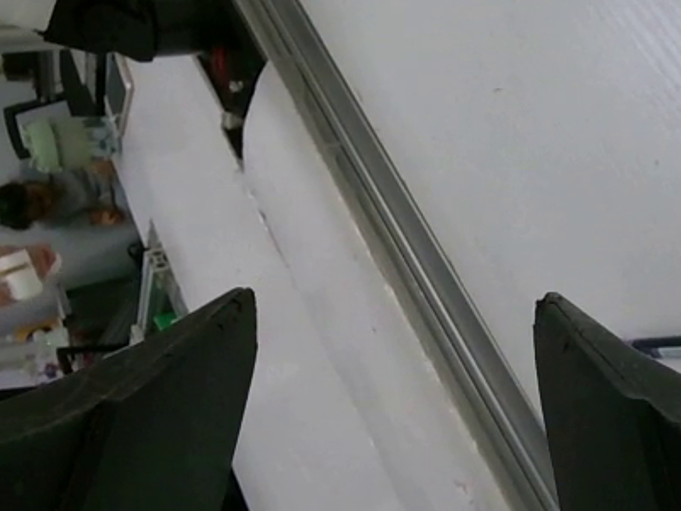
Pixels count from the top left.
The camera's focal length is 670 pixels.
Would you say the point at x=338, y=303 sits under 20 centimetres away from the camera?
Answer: nope
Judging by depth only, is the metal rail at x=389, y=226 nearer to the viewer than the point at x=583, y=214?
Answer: nope
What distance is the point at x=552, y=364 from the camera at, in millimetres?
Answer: That's 124 millimetres.
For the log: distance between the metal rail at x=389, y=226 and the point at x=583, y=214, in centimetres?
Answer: 17.8 centimetres
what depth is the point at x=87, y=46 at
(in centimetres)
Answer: I'd estimate 55.7 centimetres.
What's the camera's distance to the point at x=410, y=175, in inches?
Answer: Estimated at 16.7 inches.
